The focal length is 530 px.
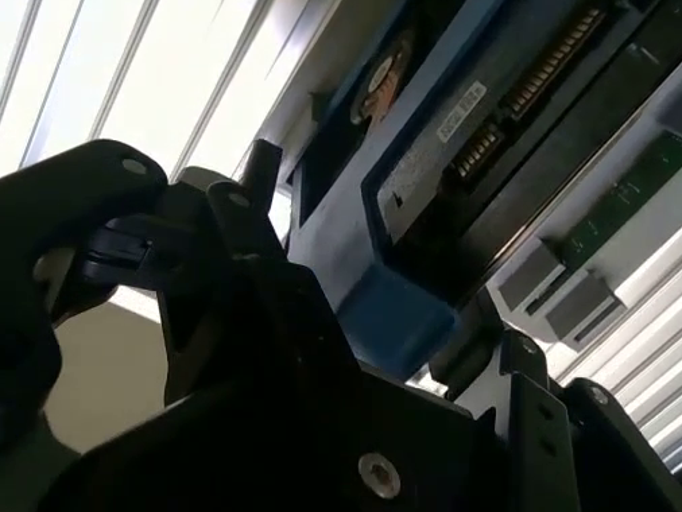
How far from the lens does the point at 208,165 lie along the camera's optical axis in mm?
250

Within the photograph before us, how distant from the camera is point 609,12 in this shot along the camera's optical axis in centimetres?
8.2

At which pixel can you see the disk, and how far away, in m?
(515, 103), 0.092 m

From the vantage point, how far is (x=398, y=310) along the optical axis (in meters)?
0.10

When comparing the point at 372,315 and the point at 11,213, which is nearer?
the point at 11,213

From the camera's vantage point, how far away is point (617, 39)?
0.08m

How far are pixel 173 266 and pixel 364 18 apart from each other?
15.9 centimetres

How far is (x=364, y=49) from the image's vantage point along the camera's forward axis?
0.715 ft

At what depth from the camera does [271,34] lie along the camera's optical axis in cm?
22.0

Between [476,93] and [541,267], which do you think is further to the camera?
[541,267]

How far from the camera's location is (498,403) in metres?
0.10

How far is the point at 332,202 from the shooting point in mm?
140

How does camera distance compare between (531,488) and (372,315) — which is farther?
(372,315)

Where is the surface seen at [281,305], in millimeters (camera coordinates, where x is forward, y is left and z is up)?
(85, 9, -8)

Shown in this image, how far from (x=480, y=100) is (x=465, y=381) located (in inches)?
2.37

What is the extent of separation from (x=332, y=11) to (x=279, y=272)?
6.37 inches

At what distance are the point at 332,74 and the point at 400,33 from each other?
54 mm

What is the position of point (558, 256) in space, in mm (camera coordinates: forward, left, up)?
(258, -105, 0)
